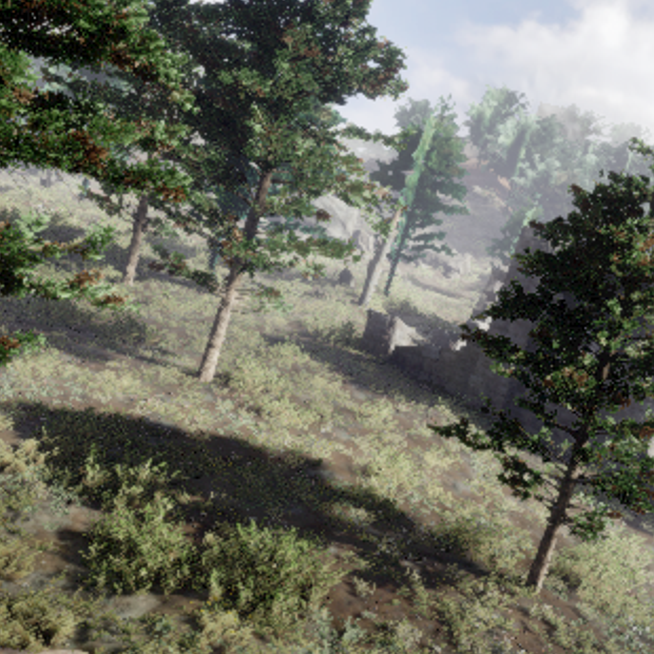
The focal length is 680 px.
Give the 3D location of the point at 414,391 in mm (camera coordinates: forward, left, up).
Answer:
(21099, -2806, -2126)

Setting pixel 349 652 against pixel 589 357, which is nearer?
pixel 349 652

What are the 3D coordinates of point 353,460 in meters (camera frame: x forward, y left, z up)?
(15.01, -0.62, -3.09)

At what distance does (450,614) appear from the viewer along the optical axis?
9.84m

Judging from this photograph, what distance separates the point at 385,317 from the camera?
24.5 meters

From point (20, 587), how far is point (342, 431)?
31.1 ft

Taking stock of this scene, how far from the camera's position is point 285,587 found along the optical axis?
27.9 ft

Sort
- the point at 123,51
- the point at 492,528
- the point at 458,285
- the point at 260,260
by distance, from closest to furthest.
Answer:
the point at 123,51 → the point at 492,528 → the point at 260,260 → the point at 458,285

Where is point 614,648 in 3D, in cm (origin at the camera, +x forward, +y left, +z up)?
(999, -469, -524)

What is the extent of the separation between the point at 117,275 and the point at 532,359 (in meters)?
20.9

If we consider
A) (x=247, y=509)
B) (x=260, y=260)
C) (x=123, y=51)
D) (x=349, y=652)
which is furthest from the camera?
(x=260, y=260)

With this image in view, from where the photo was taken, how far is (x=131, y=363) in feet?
58.8

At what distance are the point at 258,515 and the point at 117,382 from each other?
19.1ft

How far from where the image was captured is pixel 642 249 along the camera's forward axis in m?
10.3

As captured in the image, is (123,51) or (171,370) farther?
(171,370)

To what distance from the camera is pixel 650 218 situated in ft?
33.5

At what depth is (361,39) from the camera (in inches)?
705

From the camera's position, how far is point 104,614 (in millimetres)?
7935

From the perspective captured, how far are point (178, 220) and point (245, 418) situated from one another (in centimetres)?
507

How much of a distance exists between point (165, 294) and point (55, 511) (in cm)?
1519

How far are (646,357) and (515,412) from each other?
11.2m

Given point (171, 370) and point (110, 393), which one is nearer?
point (110, 393)

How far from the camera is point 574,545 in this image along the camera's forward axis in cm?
1384
